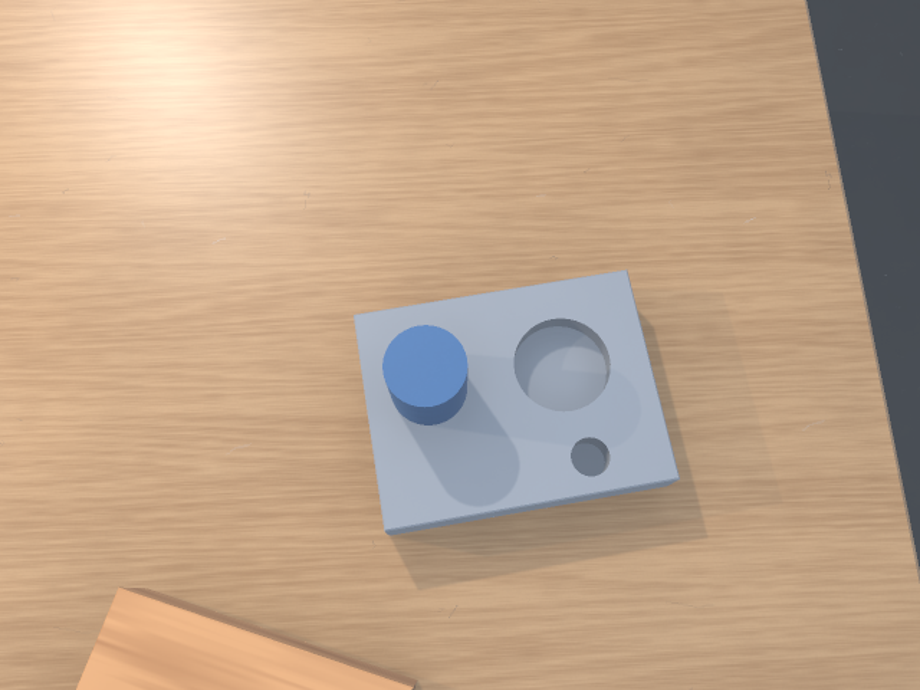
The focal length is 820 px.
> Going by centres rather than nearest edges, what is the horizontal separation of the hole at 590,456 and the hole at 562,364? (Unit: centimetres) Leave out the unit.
3
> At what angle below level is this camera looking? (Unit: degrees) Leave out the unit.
73
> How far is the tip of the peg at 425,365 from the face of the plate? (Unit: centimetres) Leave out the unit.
3
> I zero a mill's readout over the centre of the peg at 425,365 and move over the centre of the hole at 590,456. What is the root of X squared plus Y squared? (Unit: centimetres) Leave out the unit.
6
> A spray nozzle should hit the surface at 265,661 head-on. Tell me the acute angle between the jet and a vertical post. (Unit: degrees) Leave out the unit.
0
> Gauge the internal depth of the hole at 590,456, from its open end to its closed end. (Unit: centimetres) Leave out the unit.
1
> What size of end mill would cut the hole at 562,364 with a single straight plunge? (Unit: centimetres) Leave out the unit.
3
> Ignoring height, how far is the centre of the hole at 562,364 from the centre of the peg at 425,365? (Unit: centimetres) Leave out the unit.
4
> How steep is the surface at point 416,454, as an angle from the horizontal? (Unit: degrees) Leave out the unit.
0
